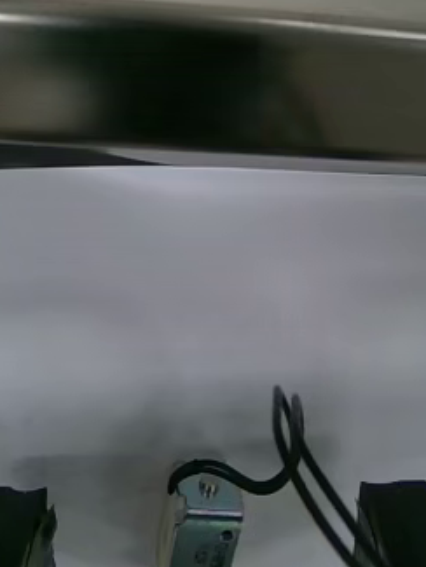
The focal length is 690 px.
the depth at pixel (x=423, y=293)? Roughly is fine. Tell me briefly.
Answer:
Pixel (x=423, y=293) appears at a camera distance of 10 cm.
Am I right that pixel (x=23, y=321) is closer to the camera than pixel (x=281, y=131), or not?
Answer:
no
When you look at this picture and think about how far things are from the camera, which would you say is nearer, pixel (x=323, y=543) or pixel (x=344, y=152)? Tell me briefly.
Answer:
The nearer to the camera, of pixel (x=323, y=543) and pixel (x=344, y=152), is pixel (x=344, y=152).
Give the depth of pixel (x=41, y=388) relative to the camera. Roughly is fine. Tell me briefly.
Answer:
Seen from the camera, pixel (x=41, y=388) lies at a depth of 10 cm.
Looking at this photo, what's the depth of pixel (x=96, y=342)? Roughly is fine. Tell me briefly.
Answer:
Pixel (x=96, y=342) is at a depth of 10 cm.
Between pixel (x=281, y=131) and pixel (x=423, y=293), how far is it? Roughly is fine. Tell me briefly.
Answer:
The straight-line distance between pixel (x=423, y=293) and pixel (x=281, y=131) is 5 cm.
